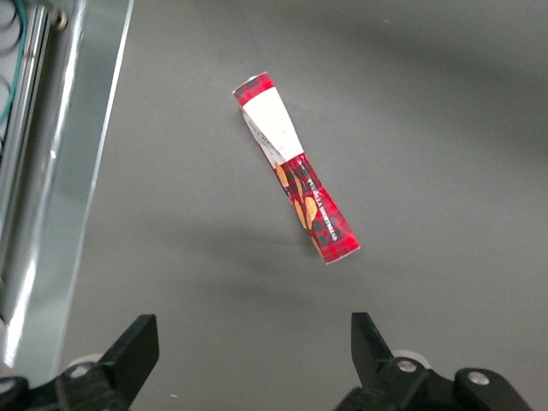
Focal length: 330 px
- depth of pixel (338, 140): 44.7 centimetres
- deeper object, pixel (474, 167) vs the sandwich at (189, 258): not in frame
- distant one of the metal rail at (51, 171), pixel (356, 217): the metal rail at (51, 171)
